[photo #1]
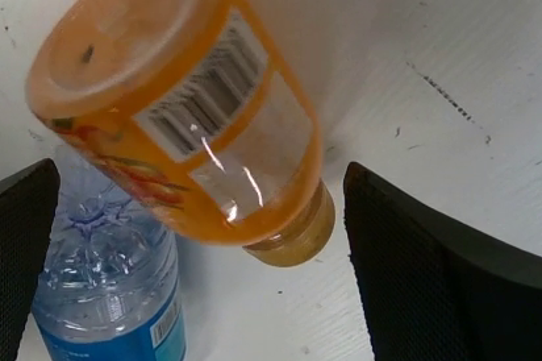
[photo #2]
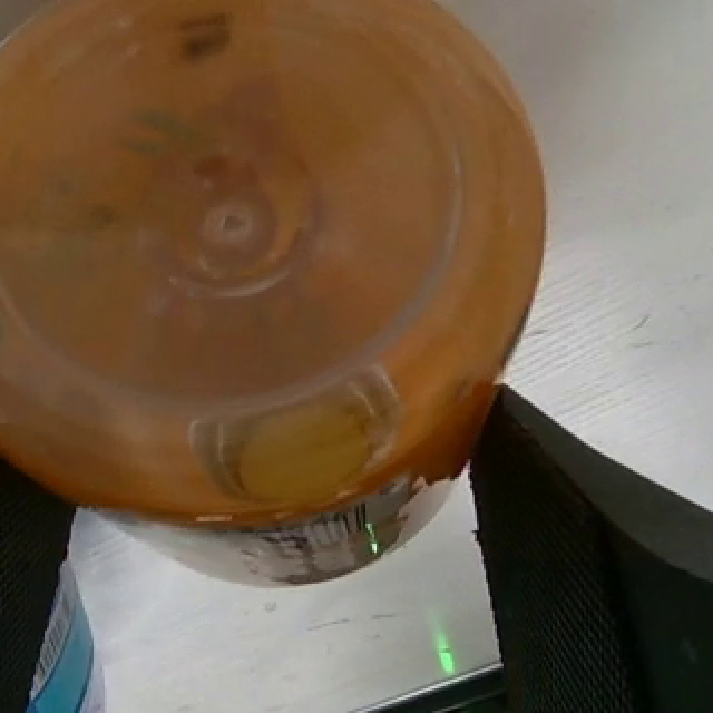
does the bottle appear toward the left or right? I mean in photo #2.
left
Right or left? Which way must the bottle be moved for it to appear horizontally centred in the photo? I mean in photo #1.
right
